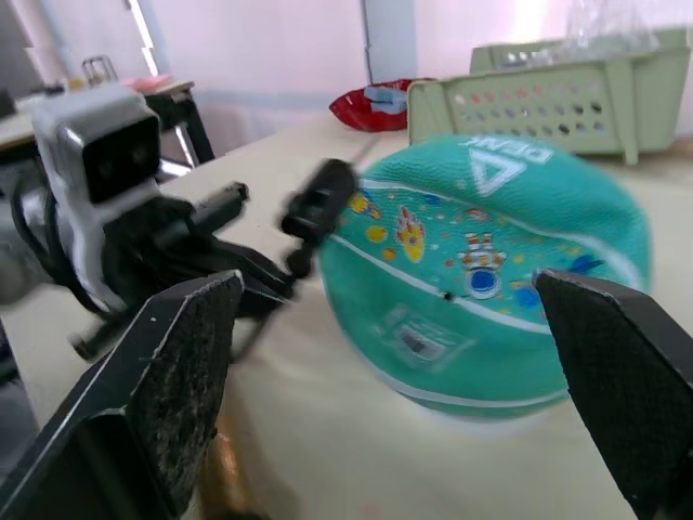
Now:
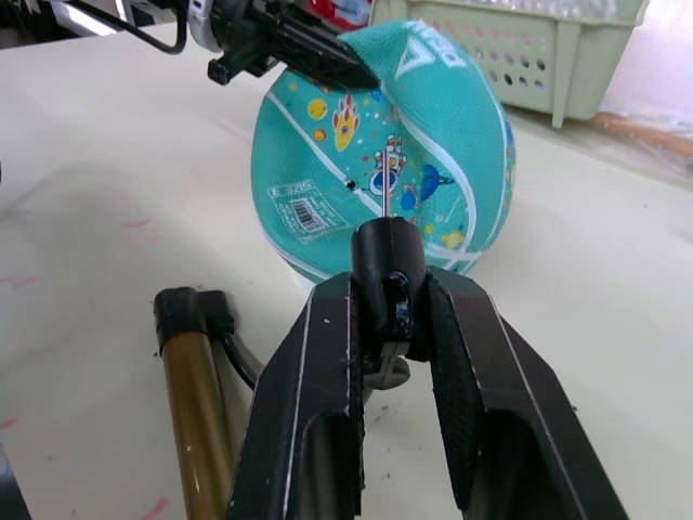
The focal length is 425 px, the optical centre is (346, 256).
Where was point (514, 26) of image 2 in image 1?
[557, 79]
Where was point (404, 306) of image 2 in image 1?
moved
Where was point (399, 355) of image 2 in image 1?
on the gripper
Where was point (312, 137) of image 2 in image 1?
[382, 258]
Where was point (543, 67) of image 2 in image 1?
[599, 109]
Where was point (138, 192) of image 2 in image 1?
hidden
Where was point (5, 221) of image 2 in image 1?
hidden
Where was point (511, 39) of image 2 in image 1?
[557, 91]
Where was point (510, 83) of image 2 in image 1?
[567, 133]
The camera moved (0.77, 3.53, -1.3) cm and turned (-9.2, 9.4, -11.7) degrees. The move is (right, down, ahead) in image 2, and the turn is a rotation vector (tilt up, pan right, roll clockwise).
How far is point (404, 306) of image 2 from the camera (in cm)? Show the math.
Match in image 1: it moved, so can't triangulate
Estimated depth ≈ 8.7 cm
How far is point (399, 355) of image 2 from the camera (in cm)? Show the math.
Match in image 1: it moves with the camera, so can't triangulate
Estimated depth ≈ 8.9 cm
